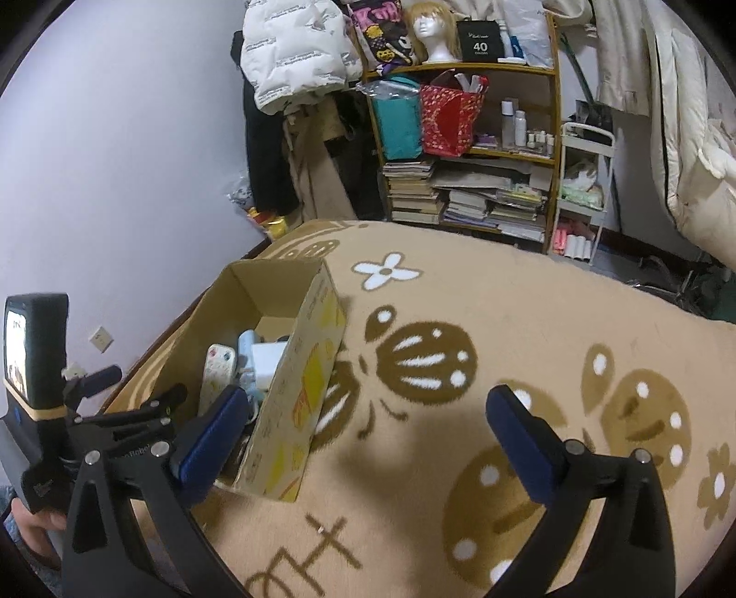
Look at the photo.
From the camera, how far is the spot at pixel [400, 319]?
Approximately 36.4 centimeters.
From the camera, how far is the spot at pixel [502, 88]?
Approximately 76.2 centimeters.
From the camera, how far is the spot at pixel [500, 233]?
Approximately 101.6 centimeters.
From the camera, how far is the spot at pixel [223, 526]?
Approximately 20.5 centimeters.
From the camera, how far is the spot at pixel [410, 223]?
Approximately 119.7 centimeters.
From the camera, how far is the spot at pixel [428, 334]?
Approximately 34.2 centimeters.
